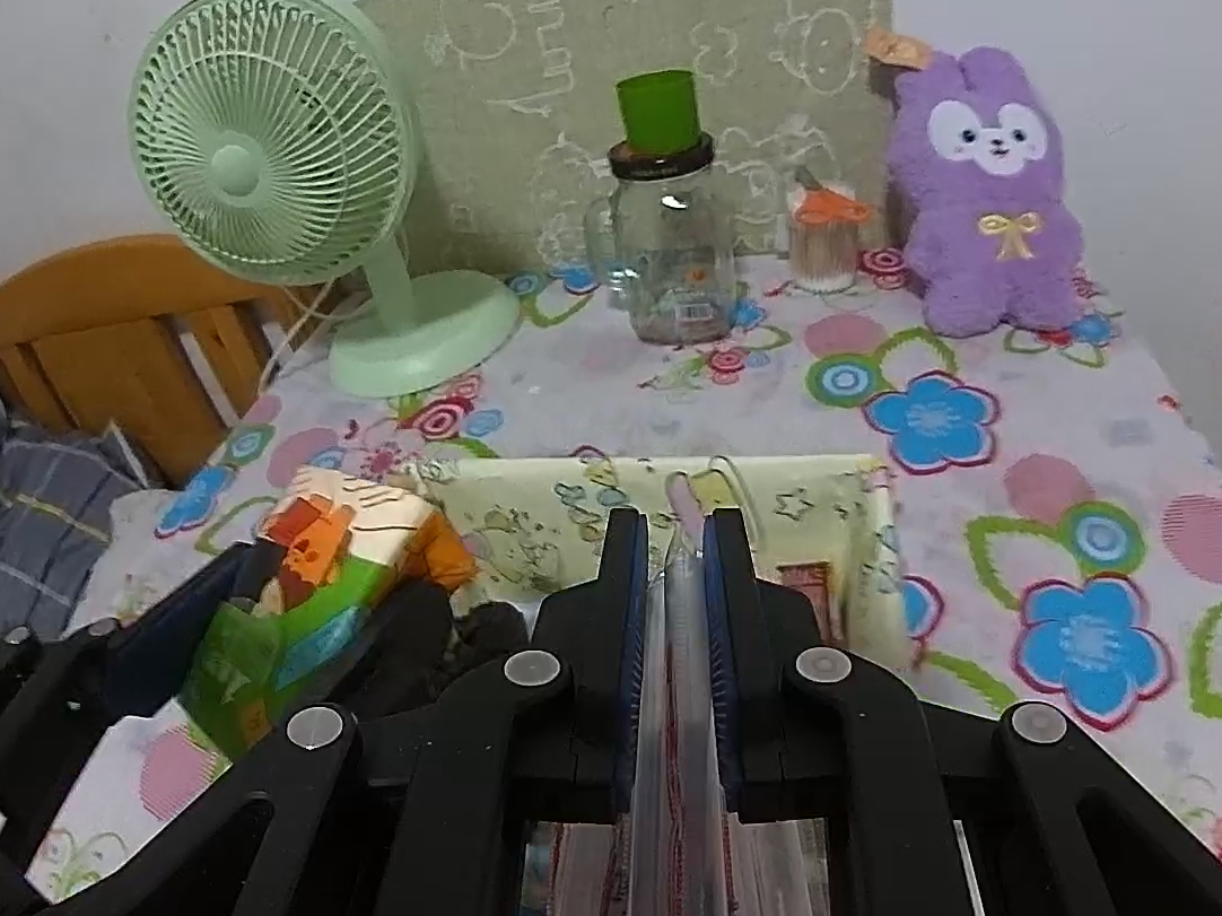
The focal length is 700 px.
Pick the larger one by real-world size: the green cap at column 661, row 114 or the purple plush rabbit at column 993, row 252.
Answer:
the purple plush rabbit
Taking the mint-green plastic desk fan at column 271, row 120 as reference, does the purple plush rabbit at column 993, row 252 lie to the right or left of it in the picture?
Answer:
right
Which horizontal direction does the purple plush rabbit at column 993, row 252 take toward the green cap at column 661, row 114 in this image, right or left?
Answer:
left
